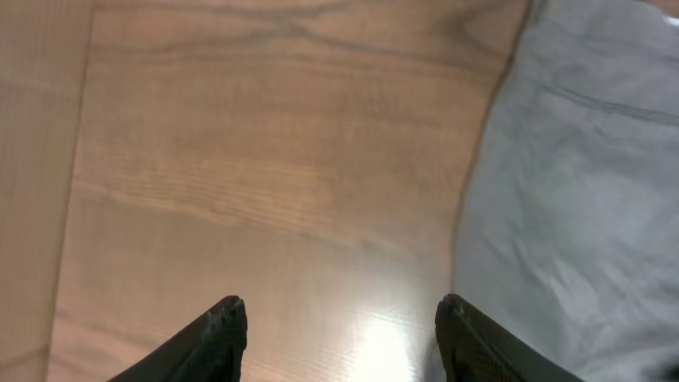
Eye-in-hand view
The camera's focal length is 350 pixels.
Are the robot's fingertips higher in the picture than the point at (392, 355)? yes
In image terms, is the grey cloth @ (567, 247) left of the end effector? no
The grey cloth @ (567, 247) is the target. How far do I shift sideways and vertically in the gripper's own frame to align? right: 22.5 centimeters, then down: 12.9 centimeters
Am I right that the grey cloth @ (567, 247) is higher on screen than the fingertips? yes
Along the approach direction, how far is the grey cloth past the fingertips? 21.2 centimeters
